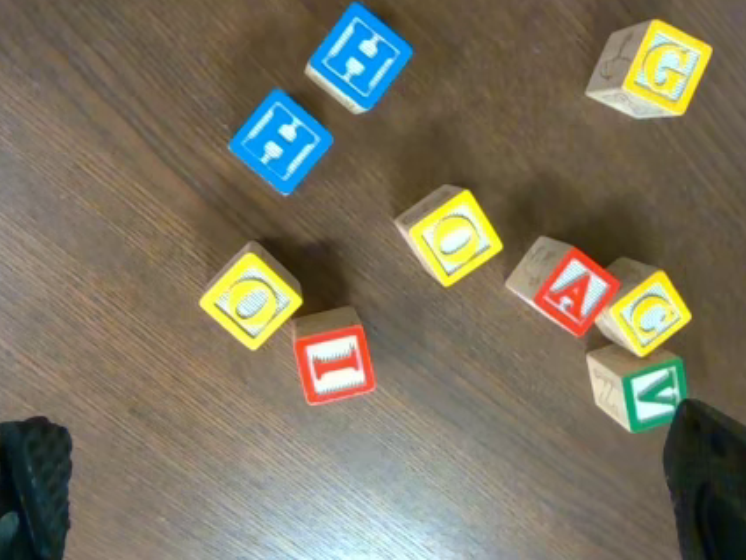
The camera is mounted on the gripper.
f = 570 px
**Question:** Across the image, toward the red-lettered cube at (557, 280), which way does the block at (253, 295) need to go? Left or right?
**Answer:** right

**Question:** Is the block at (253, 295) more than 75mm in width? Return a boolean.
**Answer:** false

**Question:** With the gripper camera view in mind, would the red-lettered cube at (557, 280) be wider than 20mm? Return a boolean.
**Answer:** true

